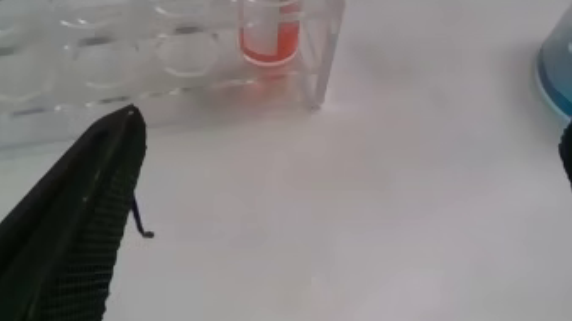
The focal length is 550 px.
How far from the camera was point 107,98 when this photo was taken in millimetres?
254

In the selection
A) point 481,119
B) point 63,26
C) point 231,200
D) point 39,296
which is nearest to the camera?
point 39,296

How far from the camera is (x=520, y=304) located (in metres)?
0.236

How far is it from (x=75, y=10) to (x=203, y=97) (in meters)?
0.075

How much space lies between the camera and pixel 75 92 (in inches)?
9.74

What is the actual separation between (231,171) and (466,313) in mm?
121

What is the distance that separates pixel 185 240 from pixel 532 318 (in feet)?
0.502

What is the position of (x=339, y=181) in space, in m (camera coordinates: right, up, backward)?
(0.025, -0.010, -0.258)

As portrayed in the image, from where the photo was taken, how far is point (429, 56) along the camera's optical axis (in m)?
0.301

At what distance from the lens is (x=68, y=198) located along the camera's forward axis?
90 millimetres

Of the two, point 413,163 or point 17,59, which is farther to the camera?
point 413,163

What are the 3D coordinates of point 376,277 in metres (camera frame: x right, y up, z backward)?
(0.039, -0.051, -0.236)

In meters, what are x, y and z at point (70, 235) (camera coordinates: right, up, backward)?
(-0.032, -0.011, -0.083)

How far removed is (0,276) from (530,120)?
0.892ft

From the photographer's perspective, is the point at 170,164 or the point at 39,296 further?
the point at 170,164

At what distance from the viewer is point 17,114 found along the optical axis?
0.817 ft

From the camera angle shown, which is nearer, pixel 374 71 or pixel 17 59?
pixel 17 59

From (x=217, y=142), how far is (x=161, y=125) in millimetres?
28

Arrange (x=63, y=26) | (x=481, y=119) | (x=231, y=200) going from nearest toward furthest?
(x=63, y=26), (x=231, y=200), (x=481, y=119)

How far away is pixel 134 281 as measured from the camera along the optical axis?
8.94 inches

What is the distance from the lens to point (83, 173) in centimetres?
9.5

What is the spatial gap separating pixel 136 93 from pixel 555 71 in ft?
0.694

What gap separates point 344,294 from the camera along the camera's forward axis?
0.760ft
